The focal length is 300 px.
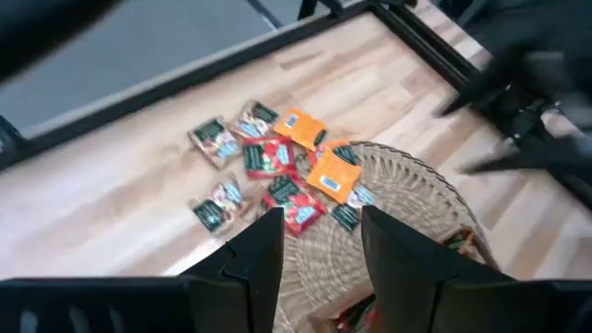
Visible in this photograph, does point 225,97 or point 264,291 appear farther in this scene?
point 225,97

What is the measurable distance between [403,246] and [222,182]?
0.38m

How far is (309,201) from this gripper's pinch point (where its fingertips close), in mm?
333

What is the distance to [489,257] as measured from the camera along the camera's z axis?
41.5cm

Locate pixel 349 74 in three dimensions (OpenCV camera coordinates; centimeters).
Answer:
(10.1, -18.6, 58.7)

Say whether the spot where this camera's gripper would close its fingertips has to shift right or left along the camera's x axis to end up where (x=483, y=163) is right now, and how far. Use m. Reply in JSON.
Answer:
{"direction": "right", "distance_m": 0.132}

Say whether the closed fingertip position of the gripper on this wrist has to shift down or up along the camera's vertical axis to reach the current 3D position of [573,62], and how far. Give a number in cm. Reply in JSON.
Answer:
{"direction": "up", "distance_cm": 8.8}

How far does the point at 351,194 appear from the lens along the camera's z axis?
0.46 m

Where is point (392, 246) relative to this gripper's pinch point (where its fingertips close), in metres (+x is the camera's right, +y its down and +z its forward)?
(0.015, 0.001, -0.032)

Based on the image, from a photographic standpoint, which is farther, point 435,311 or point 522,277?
point 522,277

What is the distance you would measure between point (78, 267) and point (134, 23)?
5.476ft

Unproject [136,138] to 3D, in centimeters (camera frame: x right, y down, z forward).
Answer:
(-23.4, -4.5, 43.1)

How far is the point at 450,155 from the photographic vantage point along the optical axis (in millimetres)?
549

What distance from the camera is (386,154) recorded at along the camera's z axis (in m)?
0.52

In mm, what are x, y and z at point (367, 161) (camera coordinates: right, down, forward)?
(116, -13, 499)

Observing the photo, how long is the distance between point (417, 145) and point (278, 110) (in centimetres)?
25.9

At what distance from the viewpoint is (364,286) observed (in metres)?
0.39

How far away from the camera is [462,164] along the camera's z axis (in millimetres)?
547

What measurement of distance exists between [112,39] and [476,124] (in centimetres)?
170.8

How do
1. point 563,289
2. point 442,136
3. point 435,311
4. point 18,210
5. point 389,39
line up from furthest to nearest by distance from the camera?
1. point 389,39
2. point 442,136
3. point 18,210
4. point 435,311
5. point 563,289

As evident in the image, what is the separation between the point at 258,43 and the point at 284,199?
306 millimetres

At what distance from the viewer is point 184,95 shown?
48.0 cm

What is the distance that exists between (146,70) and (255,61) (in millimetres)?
1195

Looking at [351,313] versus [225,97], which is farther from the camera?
[225,97]

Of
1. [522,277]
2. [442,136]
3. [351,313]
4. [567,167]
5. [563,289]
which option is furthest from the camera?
[442,136]

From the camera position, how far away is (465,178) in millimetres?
534

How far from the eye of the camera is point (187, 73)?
19.02 inches
